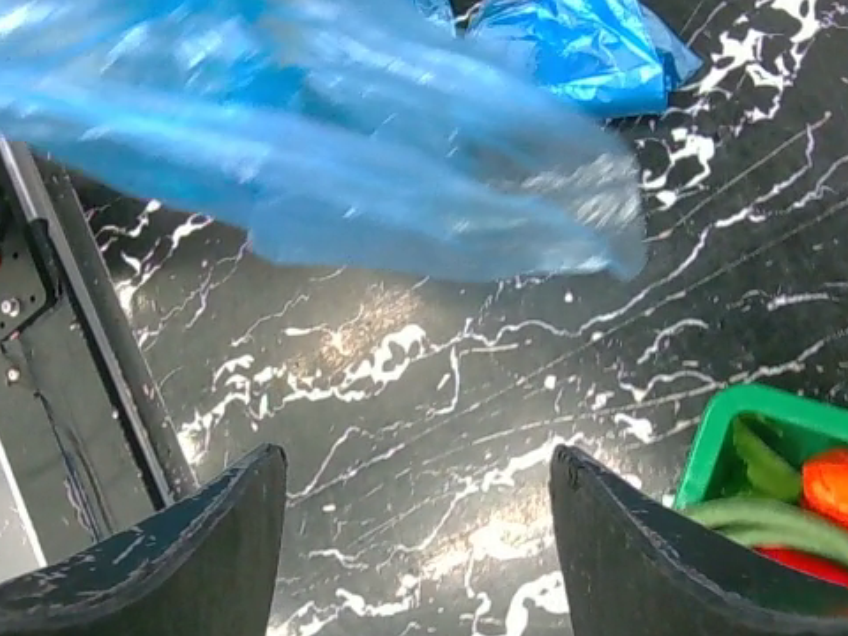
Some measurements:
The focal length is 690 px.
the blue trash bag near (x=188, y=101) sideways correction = left: 6.5 cm
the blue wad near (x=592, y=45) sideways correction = right: 8.6 cm
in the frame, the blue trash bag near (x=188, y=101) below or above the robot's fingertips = above
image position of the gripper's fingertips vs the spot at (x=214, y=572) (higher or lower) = higher
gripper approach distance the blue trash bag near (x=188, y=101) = 10.1 cm
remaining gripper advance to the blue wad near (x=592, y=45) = 27.1 cm
